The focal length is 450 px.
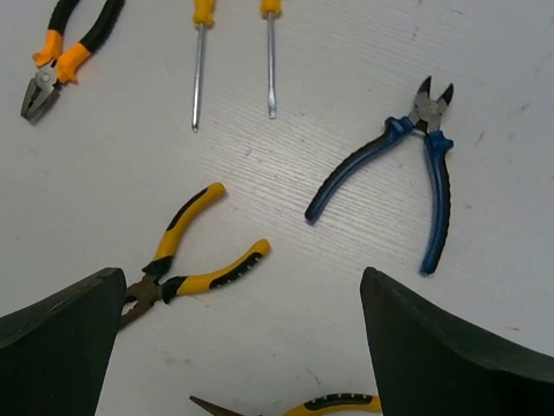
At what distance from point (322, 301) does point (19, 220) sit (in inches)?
10.93

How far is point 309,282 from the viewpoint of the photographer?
0.361 meters

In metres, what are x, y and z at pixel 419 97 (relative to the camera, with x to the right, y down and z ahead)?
(0.112, -0.086, 0.362)

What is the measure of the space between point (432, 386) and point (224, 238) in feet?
0.960

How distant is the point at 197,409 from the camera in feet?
1.159

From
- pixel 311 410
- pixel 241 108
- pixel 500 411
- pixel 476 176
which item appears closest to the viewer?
pixel 500 411

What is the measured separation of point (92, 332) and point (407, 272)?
0.920 feet

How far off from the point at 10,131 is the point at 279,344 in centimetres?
31.1

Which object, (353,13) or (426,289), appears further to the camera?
(353,13)

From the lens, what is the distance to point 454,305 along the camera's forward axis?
1.141 feet

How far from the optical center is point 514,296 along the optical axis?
0.345 metres

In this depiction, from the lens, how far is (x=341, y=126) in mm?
379

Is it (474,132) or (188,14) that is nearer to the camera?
(474,132)

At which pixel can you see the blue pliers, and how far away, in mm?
[439,194], 350 mm

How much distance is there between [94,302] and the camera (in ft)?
0.400

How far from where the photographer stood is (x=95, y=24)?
407 mm

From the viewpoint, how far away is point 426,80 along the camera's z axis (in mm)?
366

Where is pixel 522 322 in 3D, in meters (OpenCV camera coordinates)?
(0.185, 0.087, 0.341)
